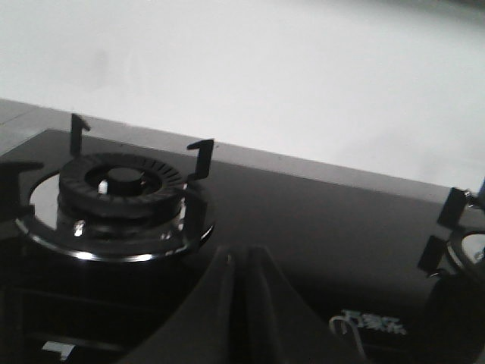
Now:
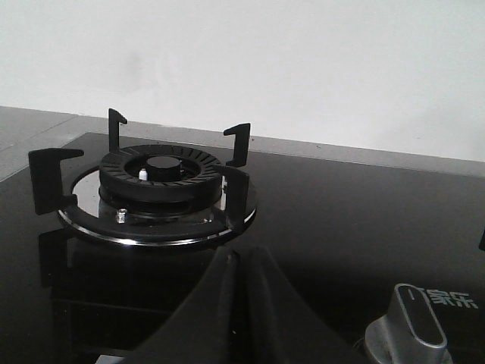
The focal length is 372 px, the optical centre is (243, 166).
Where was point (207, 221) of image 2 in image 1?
[164, 237]
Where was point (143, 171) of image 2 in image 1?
[104, 183]
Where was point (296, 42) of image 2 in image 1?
[266, 57]
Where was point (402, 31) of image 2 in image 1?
[366, 56]
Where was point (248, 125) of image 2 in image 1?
[211, 141]
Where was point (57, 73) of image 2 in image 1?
[20, 63]
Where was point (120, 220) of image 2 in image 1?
[78, 232]
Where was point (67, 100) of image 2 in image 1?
[29, 91]
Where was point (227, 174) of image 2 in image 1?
[187, 196]
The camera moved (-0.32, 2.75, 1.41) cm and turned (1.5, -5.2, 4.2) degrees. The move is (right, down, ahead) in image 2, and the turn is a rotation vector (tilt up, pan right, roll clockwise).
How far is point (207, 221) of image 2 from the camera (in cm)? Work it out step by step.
Match in image 1: (164, 237)
Lens distortion: small
Without the rotation = (164, 237) rotated by (-1.5, 5.2, -4.2) degrees = (204, 250)
Disparity in y = 250 - 221 = 29 px
Pixels from centre = 250 - 166 = 84 px
Depth = (focal length · move down - pixels from centre · move ahead) / disparity = (372 · 2.75 - 84 · 1.41) / 29 = (1023 - 118.44) / 29 = 904.56 / 29 = 31.2 cm
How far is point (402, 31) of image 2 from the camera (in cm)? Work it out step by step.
Match in image 1: (366, 56)
Lens distortion: small
Without the rotation = (366, 56) rotated by (-1.5, 5.2, -4.2) degrees = (395, 53)
Disparity in y = 53 - 31 = 22 px
Pixels from centre = 53 - 166 = -113 px
Depth = (focal length · move down - pixels from centre · move ahead) / disparity = (372 · 2.75 - (-113) · 1.41) / 22 = (1023 - (-159.33)) / 22 = 1182.33 / 22 = 53.7 cm
